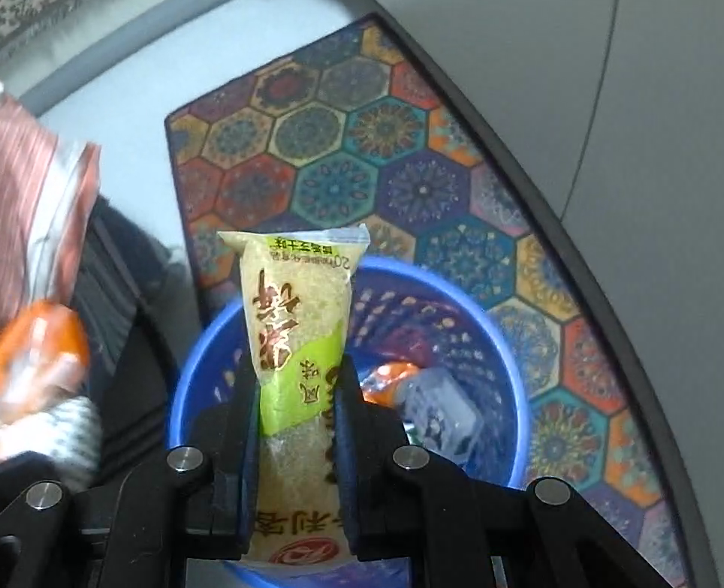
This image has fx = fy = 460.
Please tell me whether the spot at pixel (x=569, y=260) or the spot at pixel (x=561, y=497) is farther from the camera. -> the spot at pixel (x=569, y=260)
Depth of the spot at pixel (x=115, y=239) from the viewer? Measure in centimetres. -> 49.3cm
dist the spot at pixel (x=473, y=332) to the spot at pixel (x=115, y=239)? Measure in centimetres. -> 42.5cm
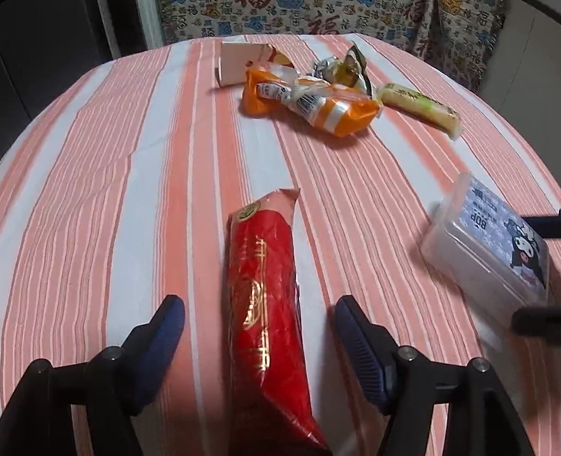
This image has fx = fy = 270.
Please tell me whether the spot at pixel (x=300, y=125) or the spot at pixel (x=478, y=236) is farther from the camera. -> the spot at pixel (x=300, y=125)
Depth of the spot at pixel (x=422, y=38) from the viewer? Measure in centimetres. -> 70.7cm
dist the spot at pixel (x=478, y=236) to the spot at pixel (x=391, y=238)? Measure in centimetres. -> 5.1cm
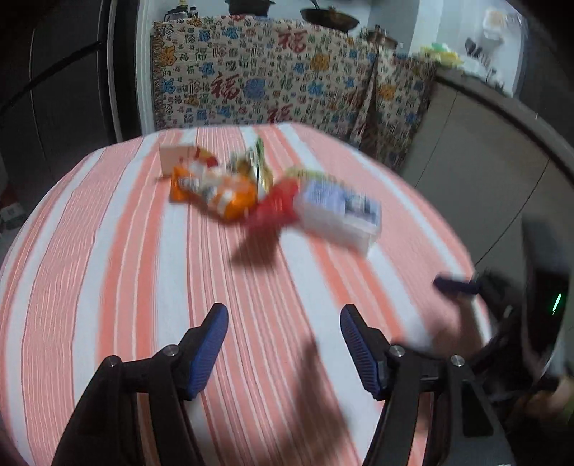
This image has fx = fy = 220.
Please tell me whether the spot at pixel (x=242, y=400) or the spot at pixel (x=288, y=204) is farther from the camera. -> the spot at pixel (x=288, y=204)
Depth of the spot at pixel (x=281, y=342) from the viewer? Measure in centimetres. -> 13.8cm
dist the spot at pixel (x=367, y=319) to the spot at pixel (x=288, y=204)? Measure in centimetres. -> 10.7cm
